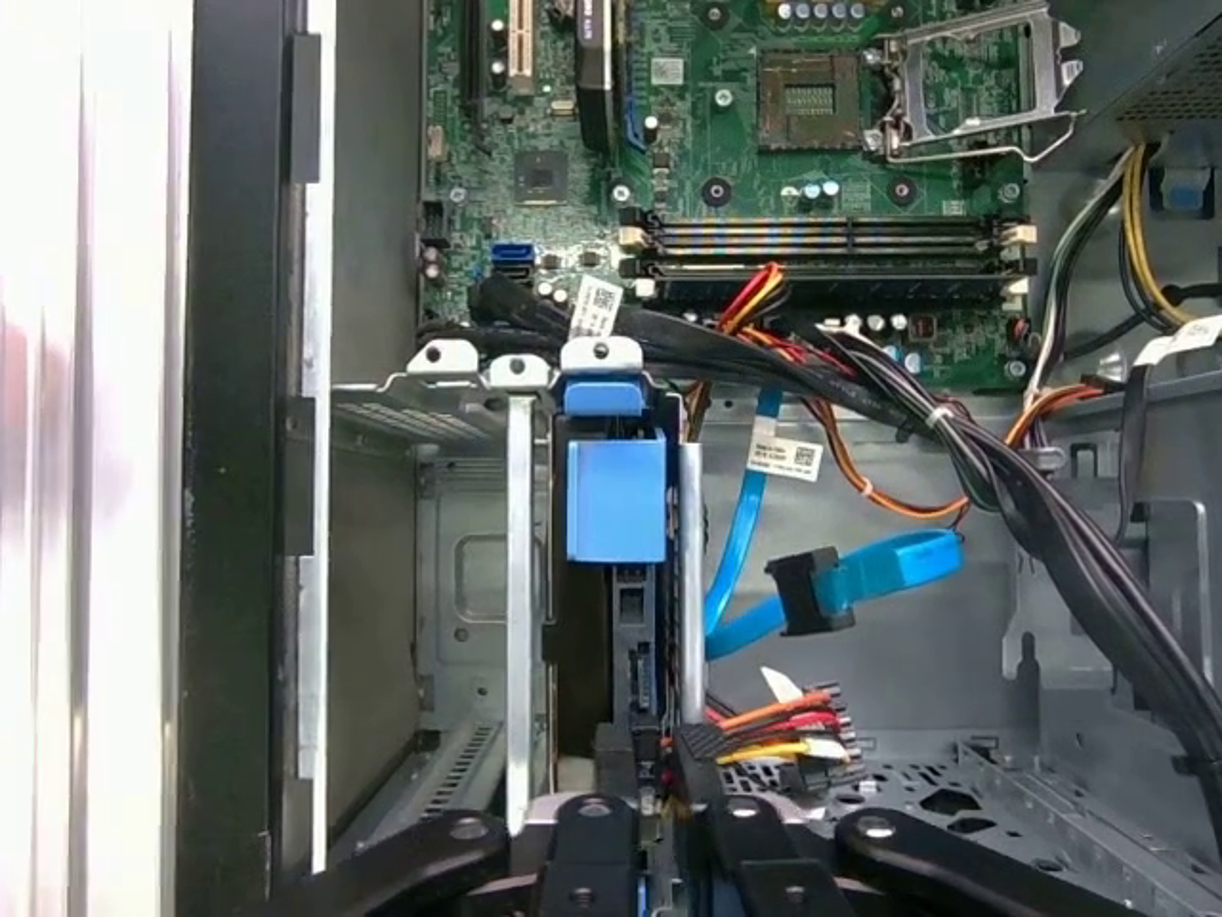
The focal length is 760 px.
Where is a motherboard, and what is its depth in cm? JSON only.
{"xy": [764, 115], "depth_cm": 30.5}
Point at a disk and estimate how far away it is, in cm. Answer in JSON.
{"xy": [615, 501], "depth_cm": 16.1}
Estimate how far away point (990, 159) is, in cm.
30.1
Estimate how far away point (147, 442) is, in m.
0.324
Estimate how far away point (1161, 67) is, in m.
0.241
